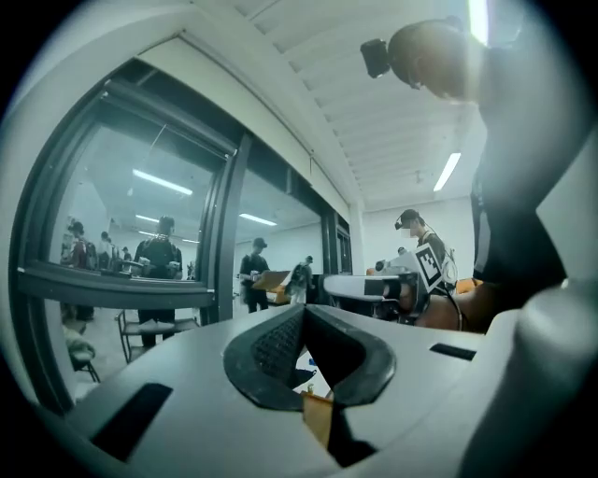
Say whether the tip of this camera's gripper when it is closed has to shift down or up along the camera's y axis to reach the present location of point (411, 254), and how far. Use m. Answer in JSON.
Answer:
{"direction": "up", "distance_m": 0.028}

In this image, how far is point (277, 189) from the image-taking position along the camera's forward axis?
154.8cm

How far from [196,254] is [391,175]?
3251 millimetres

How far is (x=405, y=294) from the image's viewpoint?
16.7cm

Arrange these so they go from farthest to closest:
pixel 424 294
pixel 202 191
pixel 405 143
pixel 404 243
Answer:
pixel 404 243, pixel 405 143, pixel 202 191, pixel 424 294

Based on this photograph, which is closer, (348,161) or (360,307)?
(360,307)

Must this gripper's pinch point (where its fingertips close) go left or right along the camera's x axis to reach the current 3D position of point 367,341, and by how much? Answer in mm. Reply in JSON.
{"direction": "right", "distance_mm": 26}

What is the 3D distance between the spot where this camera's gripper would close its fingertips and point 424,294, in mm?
179

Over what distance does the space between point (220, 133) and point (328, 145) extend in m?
1.367

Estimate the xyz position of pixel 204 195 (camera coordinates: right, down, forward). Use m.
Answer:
(-0.557, -0.245, 0.709)

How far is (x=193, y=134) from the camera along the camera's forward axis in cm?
52.6

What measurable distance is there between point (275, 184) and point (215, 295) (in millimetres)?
1226

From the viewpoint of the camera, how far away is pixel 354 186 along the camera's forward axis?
8.883 feet

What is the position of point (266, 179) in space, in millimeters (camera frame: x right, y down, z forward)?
(-339, -590, 1352)

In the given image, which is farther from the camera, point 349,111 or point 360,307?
point 349,111

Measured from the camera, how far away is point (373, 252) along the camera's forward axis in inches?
129.99

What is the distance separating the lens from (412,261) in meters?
0.176

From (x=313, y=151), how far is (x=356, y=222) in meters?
1.858

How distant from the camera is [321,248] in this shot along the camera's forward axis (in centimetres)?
232.7

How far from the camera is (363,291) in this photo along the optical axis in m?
0.163

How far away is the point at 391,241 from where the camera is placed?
317.9 centimetres

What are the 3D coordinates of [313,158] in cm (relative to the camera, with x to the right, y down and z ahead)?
(17.4, -103.7, 169.0)

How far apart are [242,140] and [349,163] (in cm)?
204.7

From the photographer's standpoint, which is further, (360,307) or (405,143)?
(405,143)

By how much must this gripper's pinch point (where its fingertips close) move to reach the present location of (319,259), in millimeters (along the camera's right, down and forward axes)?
(297, 293, 2127)

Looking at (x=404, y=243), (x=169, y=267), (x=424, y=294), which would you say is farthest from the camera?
(x=404, y=243)

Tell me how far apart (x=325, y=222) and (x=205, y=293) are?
1.976 meters
